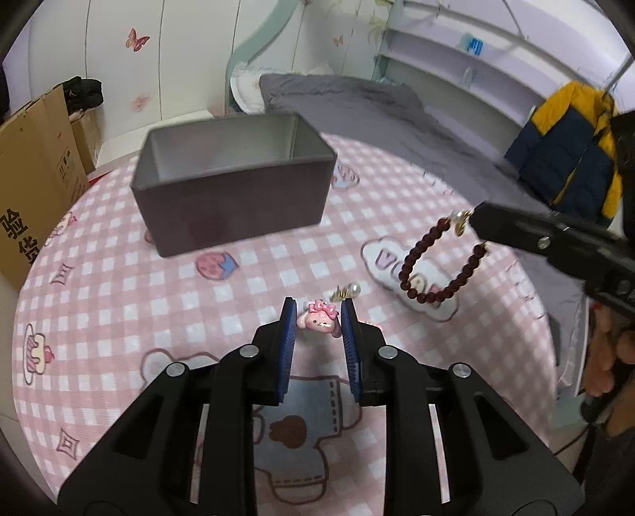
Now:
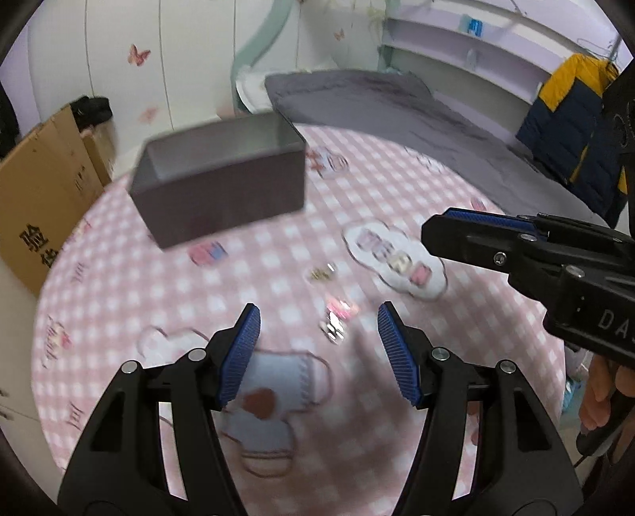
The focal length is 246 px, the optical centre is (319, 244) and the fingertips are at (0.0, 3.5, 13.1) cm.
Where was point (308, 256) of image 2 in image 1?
[328, 274]
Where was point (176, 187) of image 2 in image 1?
[186, 187]
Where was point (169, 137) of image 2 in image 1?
[174, 128]
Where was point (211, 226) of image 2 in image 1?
[220, 234]
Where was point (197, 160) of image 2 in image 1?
[204, 158]
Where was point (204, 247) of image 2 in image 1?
[213, 257]
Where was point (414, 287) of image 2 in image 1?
[430, 308]
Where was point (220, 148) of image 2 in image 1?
[230, 148]
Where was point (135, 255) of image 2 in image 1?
[130, 260]
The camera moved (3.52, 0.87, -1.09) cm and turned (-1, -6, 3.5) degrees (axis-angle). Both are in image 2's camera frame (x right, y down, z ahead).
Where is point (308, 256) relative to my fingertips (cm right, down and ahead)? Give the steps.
In image 1: (328, 274)
Lens distortion: small
With the camera's turn undone = (328, 274) rotated by (1, 6, -3.5) degrees = (356, 269)
Parallax in x = 356 - 308 = 48 px
Pixels from centre = 356 - 319 = 37 px
Depth = (focal length * move right - pixels from centre * move ahead) / parallax = (246 * 3.52 - 37 * (-1.09)) / 48 = (865.92 - (-40.33)) / 48 = 906.25 / 48 = 18.9 cm
Right of the camera = (x - centre x) * depth / focal length = (308 - 319) * 18.9 / 246 = -0.8 cm
Down from the camera = (y - centre y) * depth / focal length = (256 - 244) * 18.9 / 246 = 0.9 cm
Offset = (right, down, depth) - fingertips = (-0.8, 0.9, 18.9) - (0.0, 3.5, 13.1) = (-0.8, -2.6, 5.8) cm
If I closed now, would that point be between the fingertips? no
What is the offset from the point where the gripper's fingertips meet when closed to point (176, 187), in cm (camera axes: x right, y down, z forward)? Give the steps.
In image 1: (186, 187)
Lens distortion: too large to triangulate
Depth by eye ≈ 14.8 cm
Right of the camera ≈ -10.0 cm
Down from the camera ≈ -4.0 cm
Offset = (right, down, depth) - fingertips = (-10.0, -4.0, 14.8) - (0.0, 3.5, 13.1) = (-10.0, -7.5, 1.7) cm
If I closed now, would that point be between the fingertips? no
